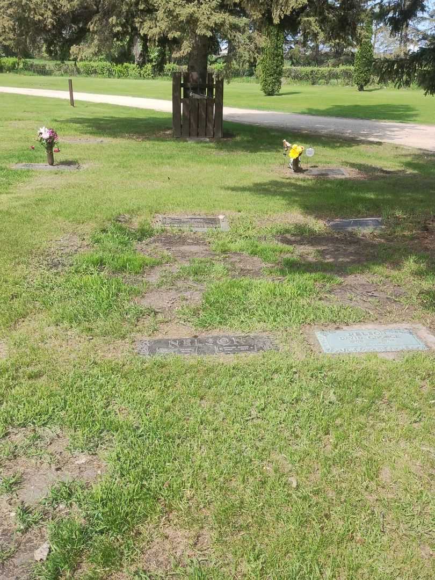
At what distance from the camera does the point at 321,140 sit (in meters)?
15.2

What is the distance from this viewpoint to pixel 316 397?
132 inches

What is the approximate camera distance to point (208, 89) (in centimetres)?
1476

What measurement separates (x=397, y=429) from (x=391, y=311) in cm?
171

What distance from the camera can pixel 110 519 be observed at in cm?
241

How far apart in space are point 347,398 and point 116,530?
164 cm

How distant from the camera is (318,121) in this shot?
20484 mm

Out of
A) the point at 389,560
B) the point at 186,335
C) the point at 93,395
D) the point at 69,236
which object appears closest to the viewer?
the point at 389,560

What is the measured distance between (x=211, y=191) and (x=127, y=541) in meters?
6.93

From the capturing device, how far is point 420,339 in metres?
4.12

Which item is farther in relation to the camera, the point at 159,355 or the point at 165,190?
the point at 165,190

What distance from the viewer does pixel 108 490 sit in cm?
257

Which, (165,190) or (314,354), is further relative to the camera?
(165,190)

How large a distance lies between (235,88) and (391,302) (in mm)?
41213

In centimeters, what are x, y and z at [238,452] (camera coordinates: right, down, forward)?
(11, 88, 286)

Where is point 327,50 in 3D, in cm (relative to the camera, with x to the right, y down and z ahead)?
(1154, -2514, 5588)

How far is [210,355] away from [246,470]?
1.20 m

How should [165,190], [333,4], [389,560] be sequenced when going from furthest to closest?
[333,4], [165,190], [389,560]

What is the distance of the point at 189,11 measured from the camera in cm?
1135

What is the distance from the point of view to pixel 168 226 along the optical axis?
687cm

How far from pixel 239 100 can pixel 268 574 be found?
31.7m

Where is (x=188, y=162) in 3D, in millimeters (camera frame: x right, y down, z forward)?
(-617, -2739, 11422)

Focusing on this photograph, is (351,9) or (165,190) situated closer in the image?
(165,190)
